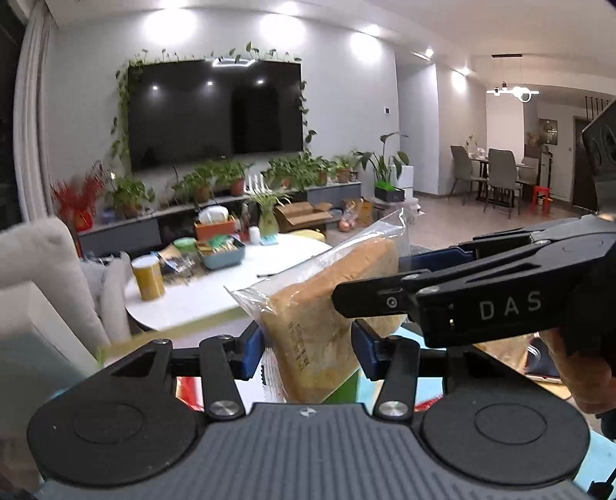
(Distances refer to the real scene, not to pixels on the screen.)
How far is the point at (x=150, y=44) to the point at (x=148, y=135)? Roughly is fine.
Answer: 84 cm
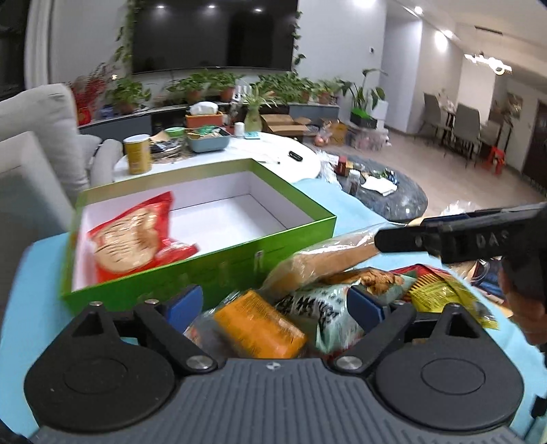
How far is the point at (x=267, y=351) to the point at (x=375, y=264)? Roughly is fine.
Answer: 20 cm
